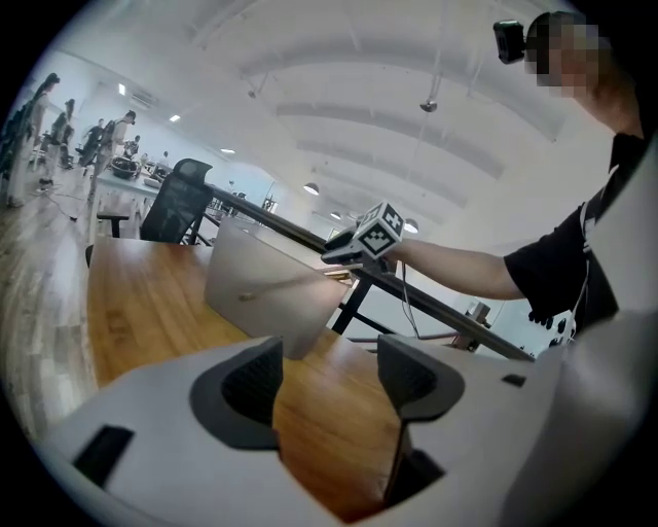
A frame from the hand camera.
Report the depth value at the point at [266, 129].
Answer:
Around 132.3 inches.
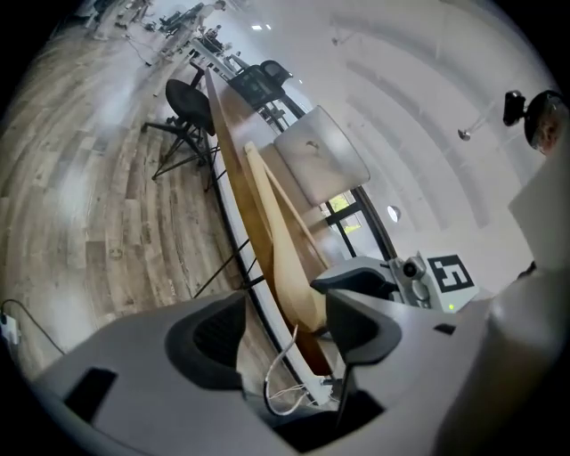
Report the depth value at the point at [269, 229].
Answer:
Around 5.8 inches.
